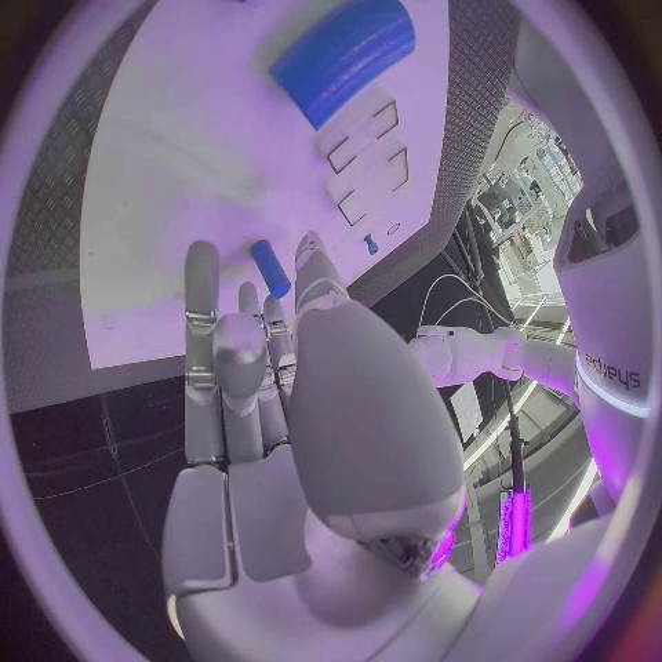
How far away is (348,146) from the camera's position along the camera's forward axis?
0.100 m

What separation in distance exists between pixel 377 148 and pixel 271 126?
0.075 m

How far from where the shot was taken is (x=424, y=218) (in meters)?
0.282

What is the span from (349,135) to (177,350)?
0.275m

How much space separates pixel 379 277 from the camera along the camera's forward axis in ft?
1.473

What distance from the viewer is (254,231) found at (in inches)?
5.18

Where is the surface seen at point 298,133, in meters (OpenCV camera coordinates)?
(-0.015, -0.092, 0.085)

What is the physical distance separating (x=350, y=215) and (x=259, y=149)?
0.301 ft

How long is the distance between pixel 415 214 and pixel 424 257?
325 millimetres

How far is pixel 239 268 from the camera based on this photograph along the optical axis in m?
0.155

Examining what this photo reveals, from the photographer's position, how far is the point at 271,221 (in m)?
0.134

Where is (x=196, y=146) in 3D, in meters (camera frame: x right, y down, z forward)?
(-0.063, -0.072, 0.061)

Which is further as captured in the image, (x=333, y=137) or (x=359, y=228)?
(x=359, y=228)

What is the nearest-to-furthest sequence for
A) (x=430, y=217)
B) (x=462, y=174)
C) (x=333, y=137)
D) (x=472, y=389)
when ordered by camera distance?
(x=333, y=137)
(x=462, y=174)
(x=430, y=217)
(x=472, y=389)

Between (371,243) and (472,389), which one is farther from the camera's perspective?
(472,389)

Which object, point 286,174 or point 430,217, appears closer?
point 286,174

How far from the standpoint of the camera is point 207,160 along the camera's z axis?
0.231 feet

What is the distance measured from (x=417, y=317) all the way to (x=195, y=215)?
850 mm

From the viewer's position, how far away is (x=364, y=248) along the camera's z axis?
0.870ft

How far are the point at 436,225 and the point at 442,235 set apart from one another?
11.7 centimetres

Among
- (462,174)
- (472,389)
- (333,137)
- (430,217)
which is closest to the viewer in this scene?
(333,137)

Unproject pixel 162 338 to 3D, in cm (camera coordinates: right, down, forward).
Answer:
(-18.5, 0.7, 16.5)

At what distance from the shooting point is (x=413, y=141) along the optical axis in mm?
122
